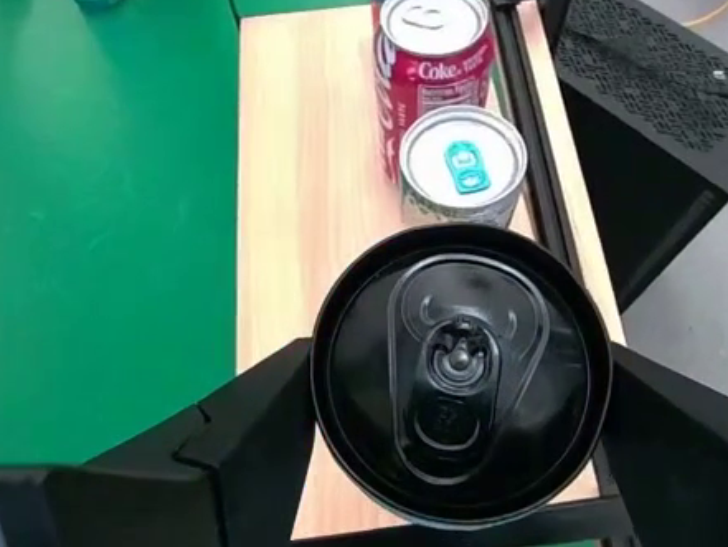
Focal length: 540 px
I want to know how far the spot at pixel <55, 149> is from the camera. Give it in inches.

18.8 inches.

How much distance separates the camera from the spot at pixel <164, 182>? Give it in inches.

17.9 inches.

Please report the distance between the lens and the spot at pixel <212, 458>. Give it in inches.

2.5 inches.

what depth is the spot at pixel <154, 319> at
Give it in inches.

15.8 inches.

